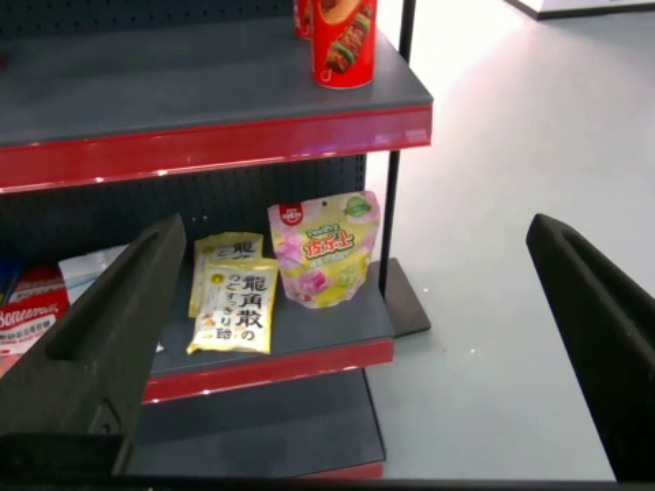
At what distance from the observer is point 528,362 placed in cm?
139.0

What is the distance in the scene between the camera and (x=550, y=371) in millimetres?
1369

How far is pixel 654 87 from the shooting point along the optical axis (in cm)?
258.1

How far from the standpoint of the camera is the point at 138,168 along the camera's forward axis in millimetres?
425

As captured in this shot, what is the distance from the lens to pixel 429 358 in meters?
1.396

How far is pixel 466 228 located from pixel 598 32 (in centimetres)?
229.0

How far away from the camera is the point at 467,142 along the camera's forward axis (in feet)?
7.214

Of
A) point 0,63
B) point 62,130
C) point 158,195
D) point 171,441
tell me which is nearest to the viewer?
point 62,130

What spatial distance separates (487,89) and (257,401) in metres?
2.188

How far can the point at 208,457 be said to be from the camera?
1021 millimetres

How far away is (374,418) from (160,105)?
908 mm

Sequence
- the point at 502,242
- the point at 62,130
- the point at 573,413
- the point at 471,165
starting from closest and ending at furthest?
the point at 62,130, the point at 573,413, the point at 502,242, the point at 471,165

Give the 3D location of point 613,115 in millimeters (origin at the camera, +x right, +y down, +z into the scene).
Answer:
(1498, -683, 2386)

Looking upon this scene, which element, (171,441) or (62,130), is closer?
(62,130)

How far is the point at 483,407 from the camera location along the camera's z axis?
50.73 inches

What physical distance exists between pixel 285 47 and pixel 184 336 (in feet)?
1.592

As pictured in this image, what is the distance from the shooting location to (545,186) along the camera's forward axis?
1994 millimetres

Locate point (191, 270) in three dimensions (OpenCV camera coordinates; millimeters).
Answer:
(-263, 50, 873)

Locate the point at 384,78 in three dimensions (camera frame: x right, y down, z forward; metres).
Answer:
(0.062, -0.182, 0.493)

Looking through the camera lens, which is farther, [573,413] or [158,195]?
[573,413]

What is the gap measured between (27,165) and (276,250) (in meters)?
0.372

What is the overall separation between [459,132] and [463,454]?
155.9 cm
